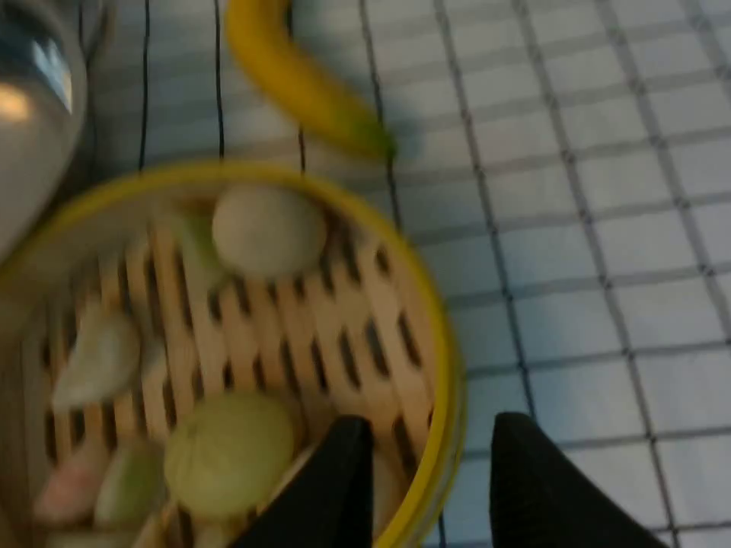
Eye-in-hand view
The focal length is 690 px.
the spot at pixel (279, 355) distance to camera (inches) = 12.5
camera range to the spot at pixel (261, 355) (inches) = 12.6
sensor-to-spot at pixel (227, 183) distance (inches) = 12.8
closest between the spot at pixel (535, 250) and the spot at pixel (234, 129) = spot at pixel (535, 250)
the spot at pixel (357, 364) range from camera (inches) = 12.1
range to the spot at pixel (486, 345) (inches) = 12.9
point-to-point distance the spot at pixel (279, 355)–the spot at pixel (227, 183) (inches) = 3.3
